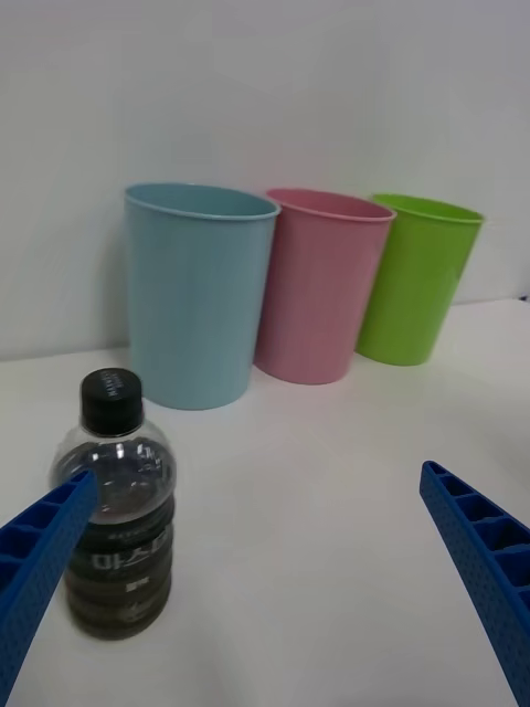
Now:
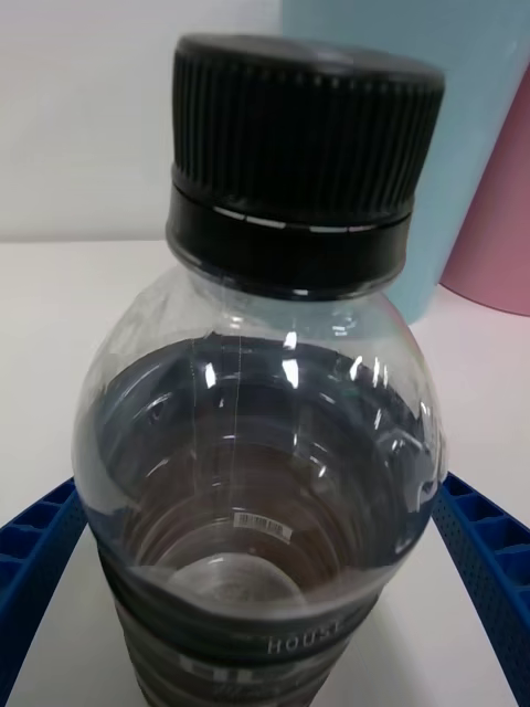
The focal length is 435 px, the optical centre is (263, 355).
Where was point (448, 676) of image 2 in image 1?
[232, 585]
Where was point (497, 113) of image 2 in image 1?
[254, 283]
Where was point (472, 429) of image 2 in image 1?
[263, 463]
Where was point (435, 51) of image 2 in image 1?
[209, 264]
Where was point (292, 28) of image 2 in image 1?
[132, 243]
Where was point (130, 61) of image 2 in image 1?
[25, 245]
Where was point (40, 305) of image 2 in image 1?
out of view
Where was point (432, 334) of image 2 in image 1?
[248, 405]
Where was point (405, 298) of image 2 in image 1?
[226, 386]
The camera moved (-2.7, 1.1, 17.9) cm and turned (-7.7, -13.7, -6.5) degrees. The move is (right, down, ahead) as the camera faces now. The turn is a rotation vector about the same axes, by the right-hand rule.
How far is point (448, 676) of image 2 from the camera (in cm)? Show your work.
Same point in image 1: (232, 585)
Lens distortion: small
With the camera's turn undone = (232, 585) rotated by (7.7, 13.7, 6.5) degrees = (314, 517)
Parallax in y = 517 - 676 = -159 px
Pixels from centre = 517 - 355 = 162 px
Depth = (focal length · move down - pixels from centre · move ahead) / parallax = (435 · 1.1 - 162 · 17.9) / (-159) = (478.5 - 2899.8) / (-159) = -2421.3 / (-159) = 15.2 cm
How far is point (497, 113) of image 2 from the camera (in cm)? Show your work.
Same point in image 1: (254, 283)
Lens distortion: small
With the camera's turn undone = (254, 283) rotated by (7.7, 13.7, 6.5) degrees = (373, 224)
Parallax in x = 373 - 497 = -124 px
Pixels from centre = 373 - 263 = 110 px
Depth = (focal length · move right - pixels from centre · move ahead) / parallax = (435 · (-2.7) - 110 · 17.9) / (-124) = (-1174.5 - 1969) / (-124) = -3143.5 / (-124) = 25.4 cm
